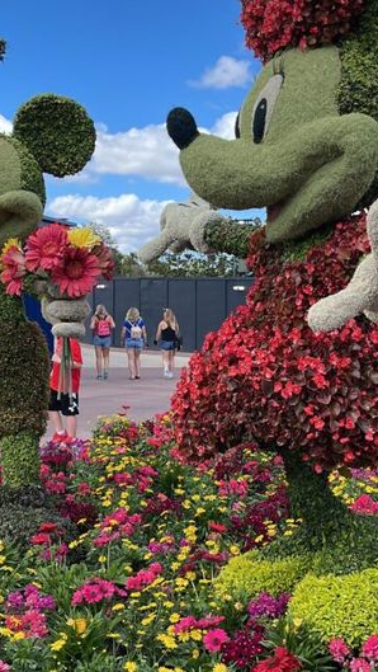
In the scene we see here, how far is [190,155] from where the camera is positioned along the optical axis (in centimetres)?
302

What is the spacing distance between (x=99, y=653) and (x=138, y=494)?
1.81 meters

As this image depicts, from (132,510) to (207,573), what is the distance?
2.93 feet

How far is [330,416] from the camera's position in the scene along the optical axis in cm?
278

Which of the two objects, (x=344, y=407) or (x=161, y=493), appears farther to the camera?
(x=161, y=493)

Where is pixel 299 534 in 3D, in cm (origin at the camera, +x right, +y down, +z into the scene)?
(46, 82, 334)

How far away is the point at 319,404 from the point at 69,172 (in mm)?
2533

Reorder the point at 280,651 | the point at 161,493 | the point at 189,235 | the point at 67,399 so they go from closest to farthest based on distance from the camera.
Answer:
1. the point at 280,651
2. the point at 189,235
3. the point at 161,493
4. the point at 67,399

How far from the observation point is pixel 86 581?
3.25 meters

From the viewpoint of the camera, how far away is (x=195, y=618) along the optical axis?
3.00 meters

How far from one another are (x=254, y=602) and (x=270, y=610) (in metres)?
0.08

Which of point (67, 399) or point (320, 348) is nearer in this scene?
point (320, 348)

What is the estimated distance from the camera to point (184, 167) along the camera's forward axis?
9.99ft

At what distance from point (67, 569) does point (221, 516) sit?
1076 mm

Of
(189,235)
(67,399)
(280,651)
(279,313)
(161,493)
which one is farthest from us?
(67,399)

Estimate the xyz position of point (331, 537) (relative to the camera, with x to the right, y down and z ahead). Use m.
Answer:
(0.57, 0.80, 3.21)

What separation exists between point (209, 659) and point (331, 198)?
1653 mm

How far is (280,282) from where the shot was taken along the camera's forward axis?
10.3 ft

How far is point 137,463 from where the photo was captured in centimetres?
514

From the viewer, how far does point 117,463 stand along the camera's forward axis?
205 inches

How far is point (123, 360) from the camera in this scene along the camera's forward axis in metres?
21.9

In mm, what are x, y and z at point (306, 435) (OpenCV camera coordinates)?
(414, 350, 2849)
